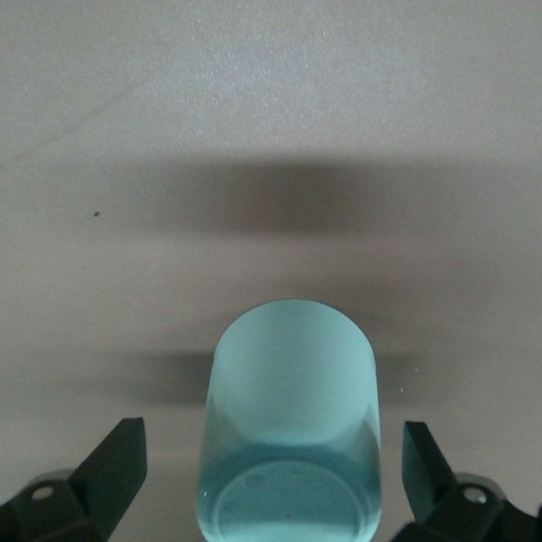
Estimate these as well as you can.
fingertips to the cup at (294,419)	5 centimeters.
